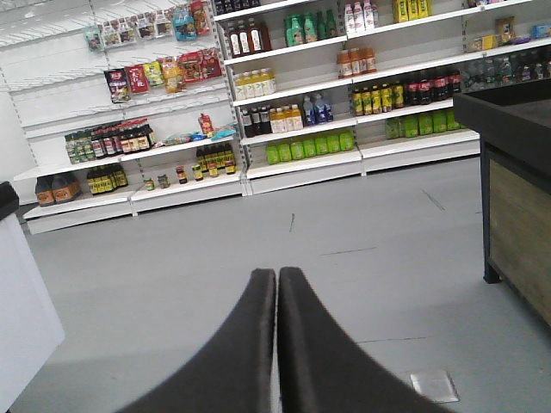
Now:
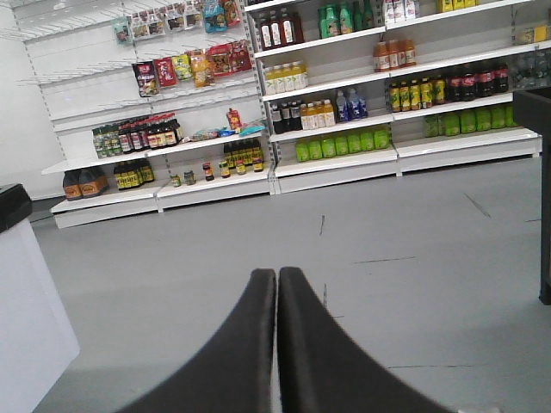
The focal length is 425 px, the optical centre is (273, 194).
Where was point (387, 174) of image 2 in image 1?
[353, 174]
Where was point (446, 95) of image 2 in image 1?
[405, 99]
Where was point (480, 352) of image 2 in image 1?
[431, 326]
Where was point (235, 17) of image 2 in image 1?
[205, 26]
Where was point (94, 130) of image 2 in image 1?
[66, 136]
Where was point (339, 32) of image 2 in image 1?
[304, 40]
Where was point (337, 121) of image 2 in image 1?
[304, 125]
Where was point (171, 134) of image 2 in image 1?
[144, 139]
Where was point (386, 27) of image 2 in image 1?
[347, 37]
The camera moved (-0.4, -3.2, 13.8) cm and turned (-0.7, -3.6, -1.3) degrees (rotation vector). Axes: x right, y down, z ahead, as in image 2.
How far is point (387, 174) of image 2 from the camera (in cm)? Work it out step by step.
Match in image 1: (353, 174)
Lens distortion: small
Corrected for the turn = (353, 174) rotated by (0.7, 3.6, 1.3) degrees = (382, 171)
Parallax in x = 382 - 387 = -5 px, too small to triangulate
Depth ≈ 296.3 cm
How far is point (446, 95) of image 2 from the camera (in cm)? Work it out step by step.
Match in image 1: (405, 99)
Lens distortion: small
Corrected for the turn = (405, 99) rotated by (0.7, 3.6, 1.3) degrees = (438, 95)
Parallax in x = 438 - 446 = -8 px, too small to triangulate
Depth ≈ 295.5 cm
